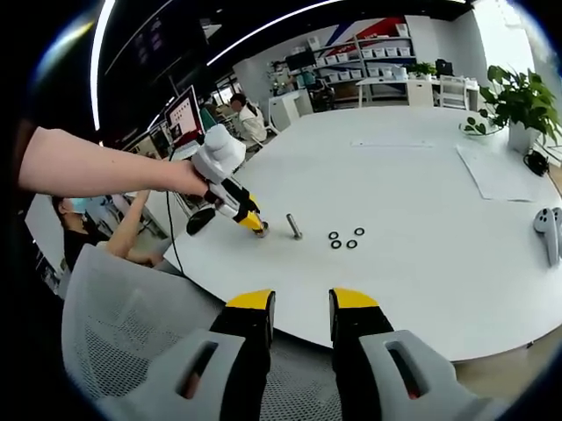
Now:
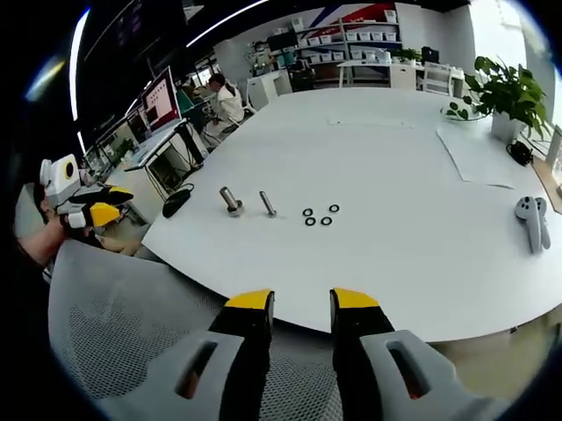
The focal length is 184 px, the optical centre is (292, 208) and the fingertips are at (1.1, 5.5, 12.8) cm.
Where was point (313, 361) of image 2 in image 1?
[320, 376]
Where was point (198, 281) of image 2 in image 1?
[218, 297]
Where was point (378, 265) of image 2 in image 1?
[401, 286]
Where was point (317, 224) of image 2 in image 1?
[342, 247]
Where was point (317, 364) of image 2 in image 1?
[323, 379]
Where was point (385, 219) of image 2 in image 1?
[408, 241]
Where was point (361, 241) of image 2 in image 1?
[385, 263]
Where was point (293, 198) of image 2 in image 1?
[318, 220]
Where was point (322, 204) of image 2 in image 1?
[348, 228]
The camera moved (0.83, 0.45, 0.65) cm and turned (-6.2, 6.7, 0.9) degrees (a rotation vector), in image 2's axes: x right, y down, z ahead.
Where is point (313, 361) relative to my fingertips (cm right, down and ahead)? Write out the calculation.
Match in image 1: (320, 376)
Lens distortion: too large to triangulate
Depth ≈ 17.0 cm
Right of the camera ≈ 2.7 cm
Down from the camera ≈ 19.2 cm
From the fingertips = (right, down, depth) - fingertips = (2.7, 19.2, 17.0) - (1.1, 5.5, 12.8) = (1.6, 13.7, 4.2) cm
Is that point where the fingertips would close? no
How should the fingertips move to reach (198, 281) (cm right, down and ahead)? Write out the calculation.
Match in image 1: (218, 297)
Lens distortion: too large to triangulate
Depth ≈ 29.6 cm
Right of the camera ≈ -17.7 cm
Down from the camera ≈ 13.9 cm
From the fingertips = (right, down, depth) - fingertips = (-17.7, 13.9, 29.6) - (1.1, 5.5, 12.8) = (-18.8, 8.4, 16.8) cm
Is that point where the fingertips would close? no
